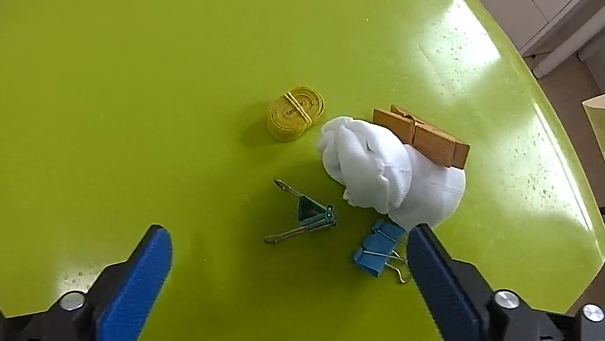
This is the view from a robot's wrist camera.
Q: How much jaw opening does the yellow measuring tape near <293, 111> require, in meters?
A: Approximately 0.021 meters
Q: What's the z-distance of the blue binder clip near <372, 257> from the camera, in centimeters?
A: Approximately 15.0 centimeters
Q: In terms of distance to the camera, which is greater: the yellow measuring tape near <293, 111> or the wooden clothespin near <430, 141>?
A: The yellow measuring tape
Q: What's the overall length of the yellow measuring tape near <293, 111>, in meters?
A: Approximately 0.031 meters
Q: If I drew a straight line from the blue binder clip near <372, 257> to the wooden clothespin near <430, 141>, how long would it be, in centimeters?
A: Approximately 6.0 centimeters
